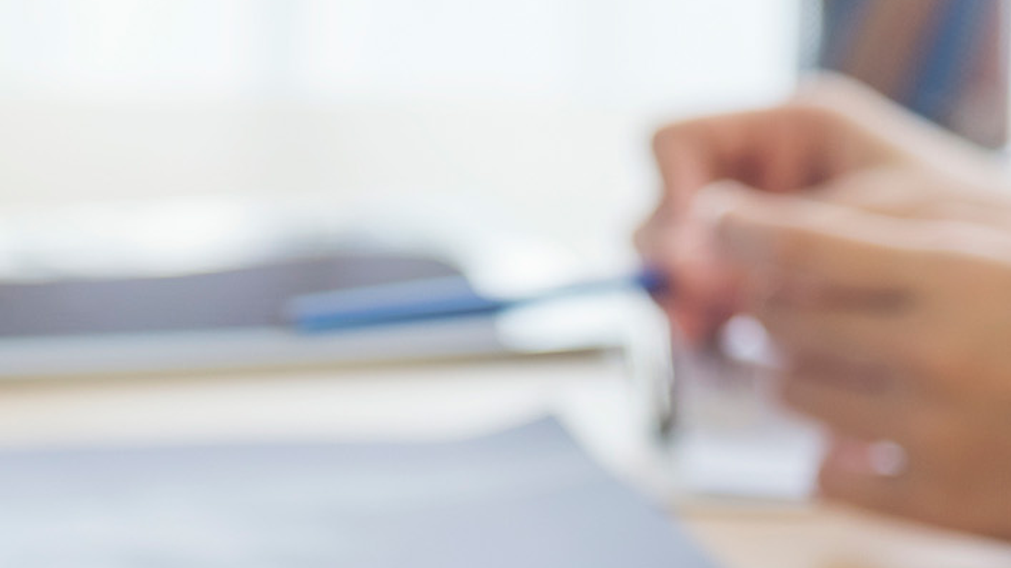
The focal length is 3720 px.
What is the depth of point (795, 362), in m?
1.195
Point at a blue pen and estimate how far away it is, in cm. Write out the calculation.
Pixel: (438, 302)
Edges: (286, 315), (662, 281)
Size in pixels = √((662 − 286)² + (315 − 281)²) = 378 px
True size ≈ 13.0 cm
Distance from the camera = focal length × true size ÷ size in pixels = 3720 × 13.0 ÷ 378 = 127.9 cm
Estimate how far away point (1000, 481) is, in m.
1.137
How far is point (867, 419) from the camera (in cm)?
116.7
